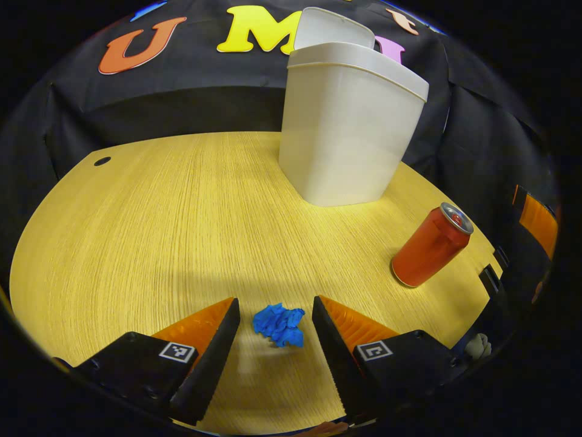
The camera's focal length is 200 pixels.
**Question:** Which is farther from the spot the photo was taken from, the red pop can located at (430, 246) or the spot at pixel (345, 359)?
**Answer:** red pop can located at (430, 246)

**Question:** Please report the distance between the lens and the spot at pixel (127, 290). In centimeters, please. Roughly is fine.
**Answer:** 13

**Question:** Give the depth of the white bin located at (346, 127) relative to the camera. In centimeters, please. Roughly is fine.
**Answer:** 19

